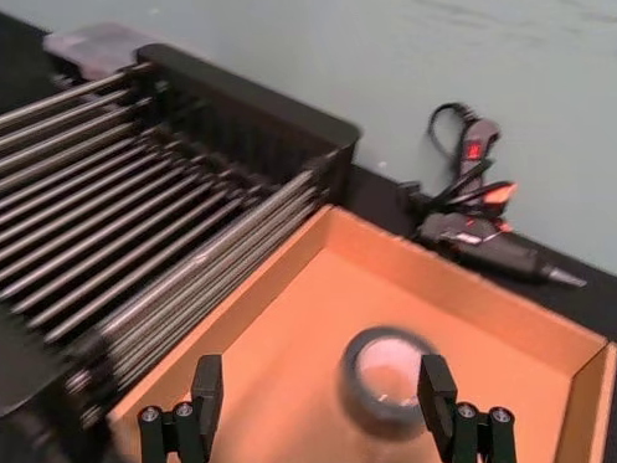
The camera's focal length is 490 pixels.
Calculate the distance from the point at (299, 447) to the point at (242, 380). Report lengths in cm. 5.1 cm.
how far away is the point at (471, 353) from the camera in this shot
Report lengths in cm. 31.8 cm.
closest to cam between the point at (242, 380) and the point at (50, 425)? The point at (50, 425).
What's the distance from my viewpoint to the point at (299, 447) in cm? 26.1 cm.
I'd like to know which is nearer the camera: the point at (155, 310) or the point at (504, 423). The point at (504, 423).
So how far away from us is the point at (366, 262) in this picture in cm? 35.9 cm.
